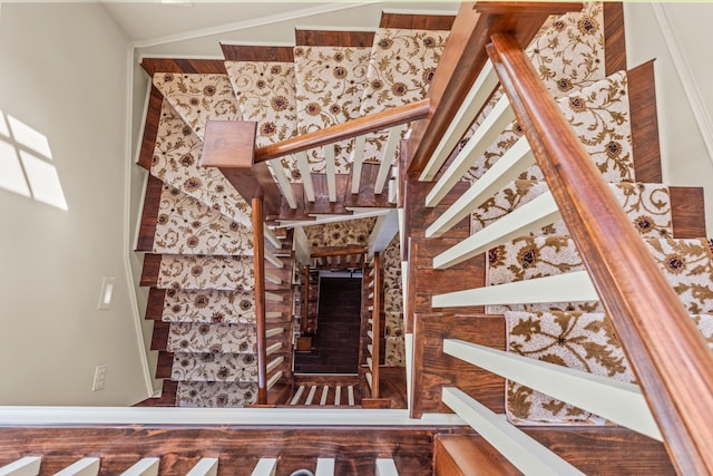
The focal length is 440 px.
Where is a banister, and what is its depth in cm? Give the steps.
Position in the image: (261, 298)
Edge pixels: (256, 197), (263, 402)
Size in the image = √((263 − 256)² + (402 − 197)²) = 205 px
True size ≈ 130.0 cm
Distance from the camera = focal length × true size / size in the image = 440 × 130.0 / 205 = 279.0 cm
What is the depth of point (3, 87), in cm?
266.6
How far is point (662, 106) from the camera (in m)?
3.035
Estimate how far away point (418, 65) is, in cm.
384.5
